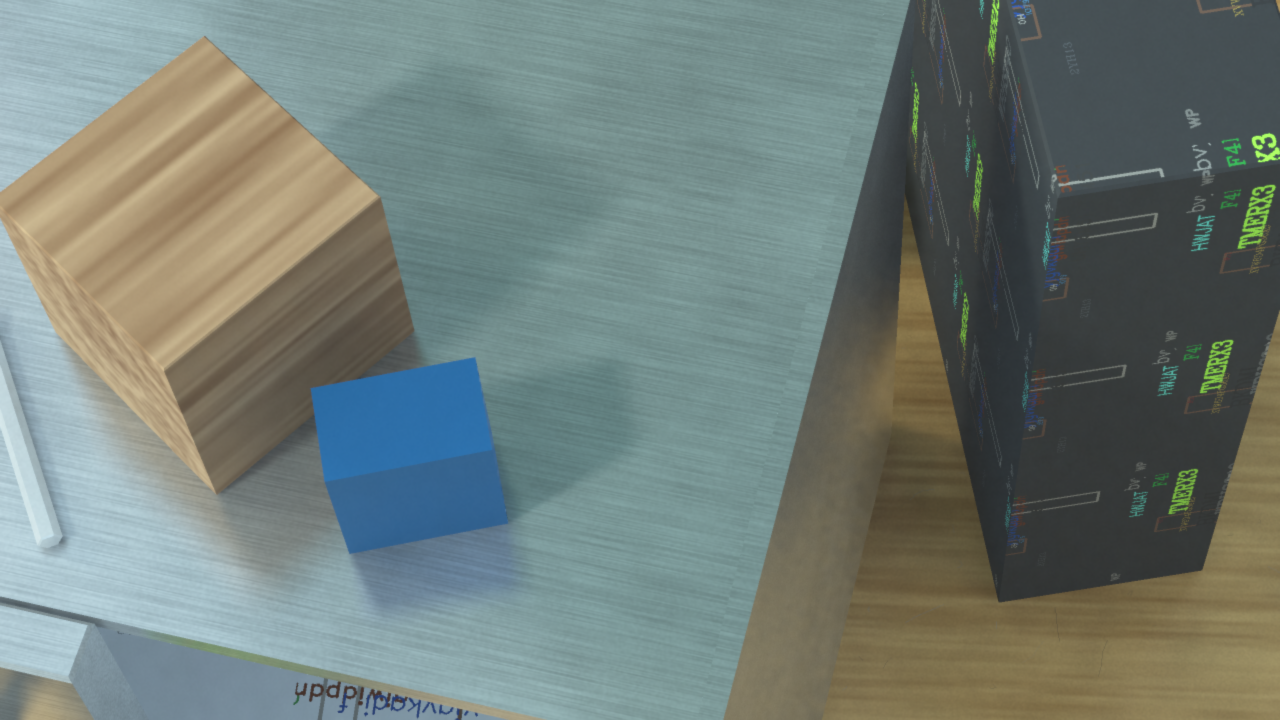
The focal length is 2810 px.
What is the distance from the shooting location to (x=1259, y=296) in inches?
27.51

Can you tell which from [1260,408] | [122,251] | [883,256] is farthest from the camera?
[1260,408]

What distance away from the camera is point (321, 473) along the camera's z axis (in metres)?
0.610

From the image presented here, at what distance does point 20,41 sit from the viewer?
67.0cm

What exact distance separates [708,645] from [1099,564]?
0.273 m

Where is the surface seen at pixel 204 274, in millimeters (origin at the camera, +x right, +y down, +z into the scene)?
(-88, -17, 569)

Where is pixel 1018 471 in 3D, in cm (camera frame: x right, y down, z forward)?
(10.3, 3.0, 76.7)

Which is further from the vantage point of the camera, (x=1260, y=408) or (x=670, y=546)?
(x=1260, y=408)

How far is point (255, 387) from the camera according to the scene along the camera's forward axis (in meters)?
0.590

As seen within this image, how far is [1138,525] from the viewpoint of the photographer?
2.658 feet

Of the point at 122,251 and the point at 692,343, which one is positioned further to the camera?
the point at 692,343

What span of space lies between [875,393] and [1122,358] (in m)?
0.091

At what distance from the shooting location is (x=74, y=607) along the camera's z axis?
0.598m

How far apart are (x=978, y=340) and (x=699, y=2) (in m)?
0.179

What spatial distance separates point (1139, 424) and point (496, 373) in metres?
0.212

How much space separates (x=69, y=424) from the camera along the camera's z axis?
2.032 ft

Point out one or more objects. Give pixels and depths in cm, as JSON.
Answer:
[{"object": "block", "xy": [409, 455], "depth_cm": 57.2}]

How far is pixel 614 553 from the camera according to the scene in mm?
597
